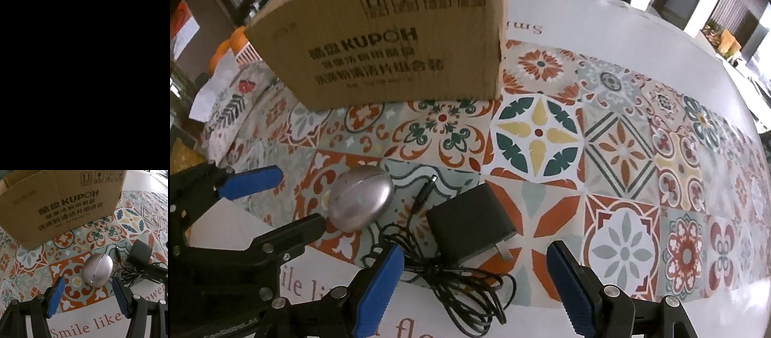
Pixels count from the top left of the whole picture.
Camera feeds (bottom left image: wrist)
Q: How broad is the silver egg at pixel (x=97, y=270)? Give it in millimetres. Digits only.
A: 51
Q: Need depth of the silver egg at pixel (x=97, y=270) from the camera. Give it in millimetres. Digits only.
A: 154
